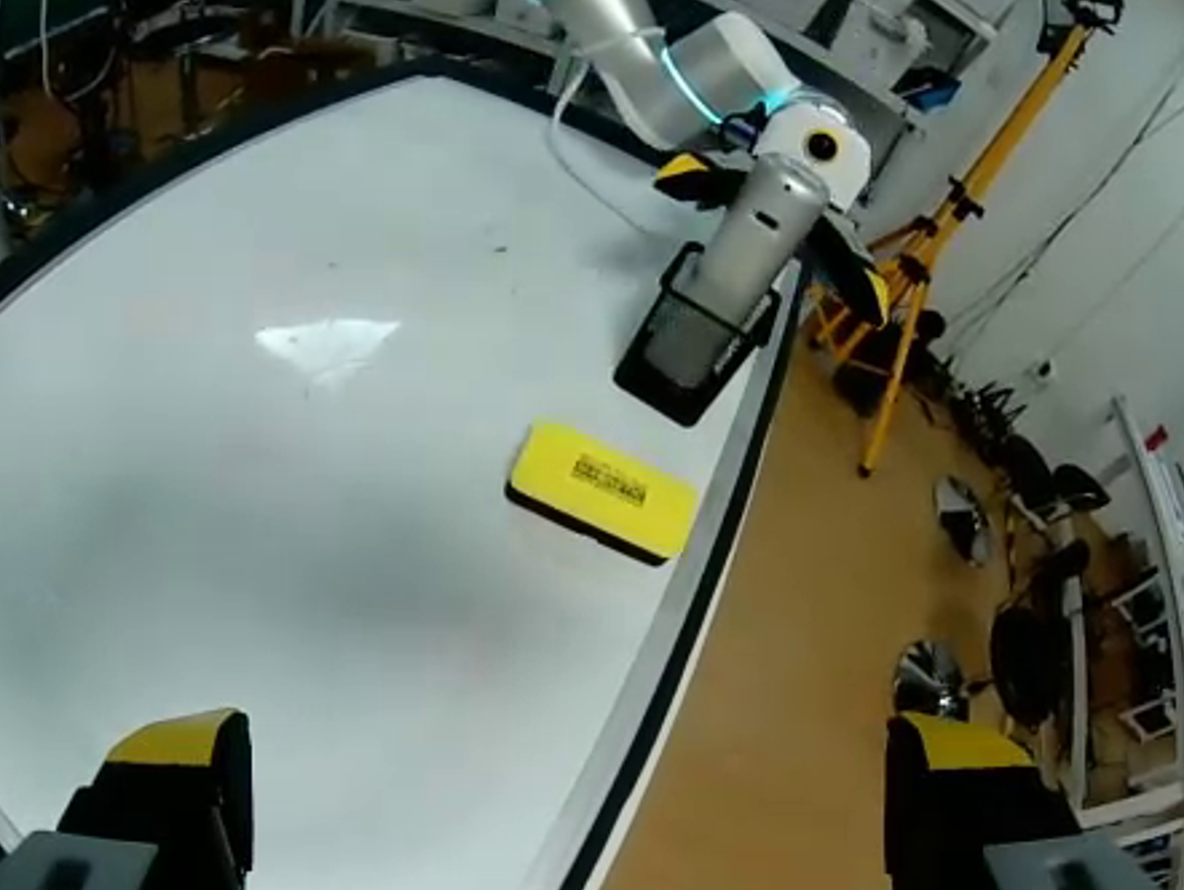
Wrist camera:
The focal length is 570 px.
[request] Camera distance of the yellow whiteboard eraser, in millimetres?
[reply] That's 327 millimetres.
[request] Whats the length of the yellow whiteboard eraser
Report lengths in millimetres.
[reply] Roughly 108 millimetres.
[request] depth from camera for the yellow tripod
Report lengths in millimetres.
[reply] Around 1617 millimetres.
